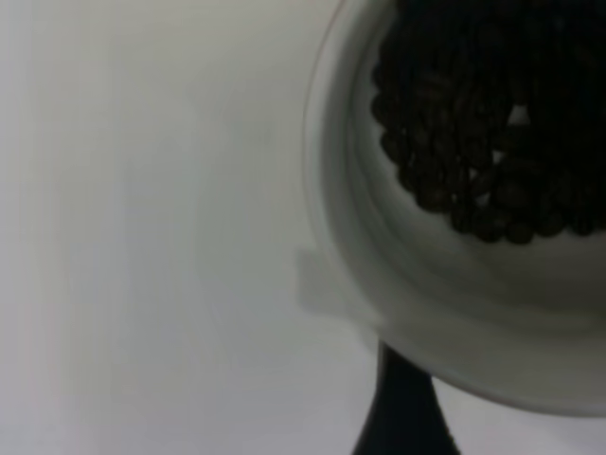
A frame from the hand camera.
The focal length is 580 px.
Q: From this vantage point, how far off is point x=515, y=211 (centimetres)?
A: The camera is separated from point x=515, y=211 by 17.8 cm.
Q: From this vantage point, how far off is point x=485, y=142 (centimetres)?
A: The camera is separated from point x=485, y=142 by 17.6 cm.
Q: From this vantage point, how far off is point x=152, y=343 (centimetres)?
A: The camera is separated from point x=152, y=343 by 24.1 cm.
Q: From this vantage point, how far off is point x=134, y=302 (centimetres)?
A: The camera is separated from point x=134, y=302 by 23.7 cm.
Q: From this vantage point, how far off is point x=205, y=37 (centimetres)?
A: The camera is separated from point x=205, y=37 by 19.4 cm.
